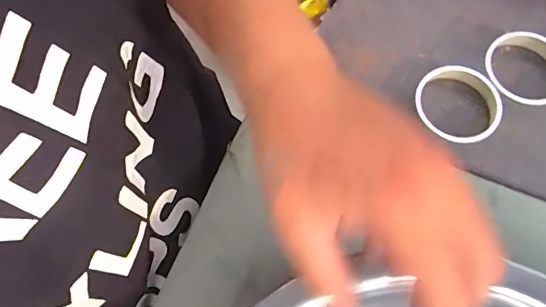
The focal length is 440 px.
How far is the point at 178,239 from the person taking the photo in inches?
14.23

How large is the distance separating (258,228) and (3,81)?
0.204m

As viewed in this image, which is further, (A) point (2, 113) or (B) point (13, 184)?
(B) point (13, 184)

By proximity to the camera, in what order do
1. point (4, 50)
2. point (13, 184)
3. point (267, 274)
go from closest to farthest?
point (4, 50)
point (13, 184)
point (267, 274)

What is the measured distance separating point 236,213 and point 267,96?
145 millimetres

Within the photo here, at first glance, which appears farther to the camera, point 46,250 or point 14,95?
point 46,250

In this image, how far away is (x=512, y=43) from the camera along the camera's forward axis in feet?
1.241

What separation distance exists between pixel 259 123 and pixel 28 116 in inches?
4.12

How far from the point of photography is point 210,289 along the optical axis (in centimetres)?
32.8

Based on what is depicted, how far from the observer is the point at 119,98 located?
0.249 m

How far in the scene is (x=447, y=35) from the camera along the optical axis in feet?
1.254

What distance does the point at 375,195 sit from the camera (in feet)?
0.597

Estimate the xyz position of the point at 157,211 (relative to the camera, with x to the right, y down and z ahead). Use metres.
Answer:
(-0.090, 0.045, 0.340)

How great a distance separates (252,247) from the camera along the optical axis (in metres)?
0.331

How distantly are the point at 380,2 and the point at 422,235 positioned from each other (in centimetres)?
28.9

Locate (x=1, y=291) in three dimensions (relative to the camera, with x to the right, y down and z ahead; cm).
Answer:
(-12.8, 6.5, 20.4)

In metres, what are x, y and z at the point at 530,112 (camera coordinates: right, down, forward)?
(0.208, -0.033, 0.366)

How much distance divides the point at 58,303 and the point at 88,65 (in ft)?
0.427

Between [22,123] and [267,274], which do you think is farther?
[267,274]

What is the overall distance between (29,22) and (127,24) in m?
0.097

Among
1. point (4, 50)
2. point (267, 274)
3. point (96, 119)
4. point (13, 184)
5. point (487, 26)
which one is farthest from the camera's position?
point (487, 26)

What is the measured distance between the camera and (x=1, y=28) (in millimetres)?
175

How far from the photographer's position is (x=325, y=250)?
0.687 ft
